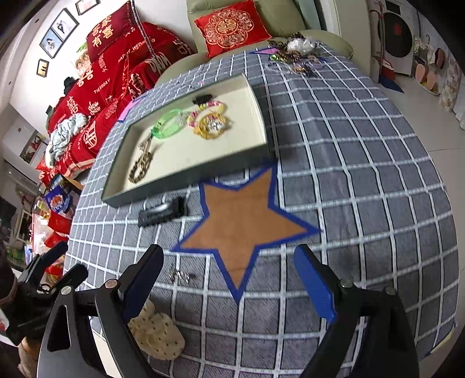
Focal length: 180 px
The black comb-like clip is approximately 0.026 metres in width.
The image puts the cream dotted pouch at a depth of 0.142 metres.
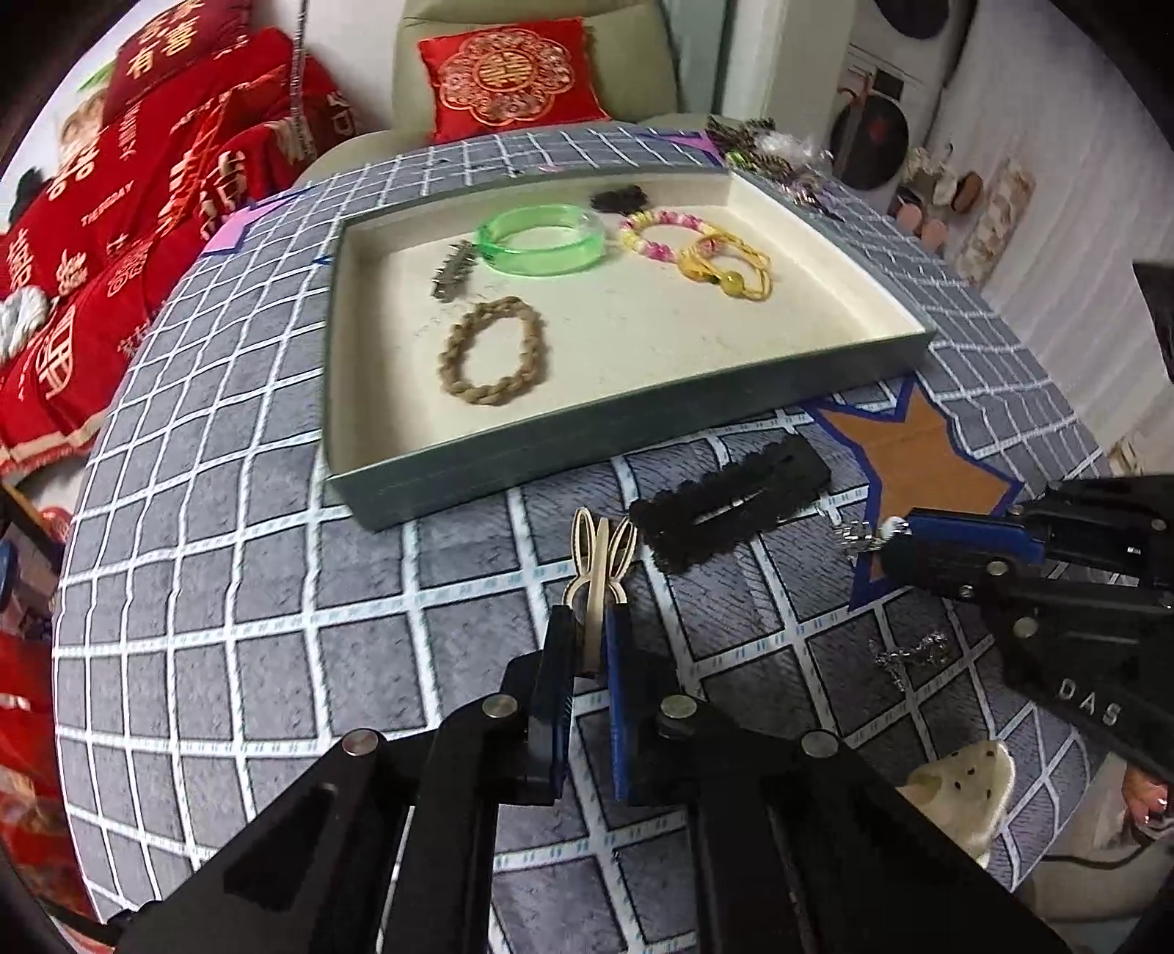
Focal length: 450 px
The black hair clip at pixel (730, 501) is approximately 0.028 metres in width.
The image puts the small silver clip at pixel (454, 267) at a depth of 0.216 metres.
